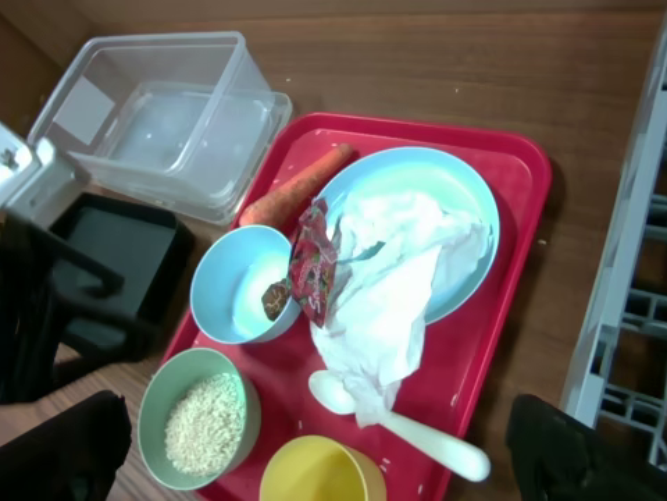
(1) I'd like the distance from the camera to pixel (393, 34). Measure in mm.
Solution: around 549 mm
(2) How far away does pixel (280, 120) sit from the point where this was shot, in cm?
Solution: around 55.5 cm
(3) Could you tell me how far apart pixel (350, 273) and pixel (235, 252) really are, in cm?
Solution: around 12.8 cm
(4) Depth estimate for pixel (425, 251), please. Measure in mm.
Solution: around 354 mm
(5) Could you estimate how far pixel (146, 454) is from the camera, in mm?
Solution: around 397 mm
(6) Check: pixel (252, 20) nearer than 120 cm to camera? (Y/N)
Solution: Y
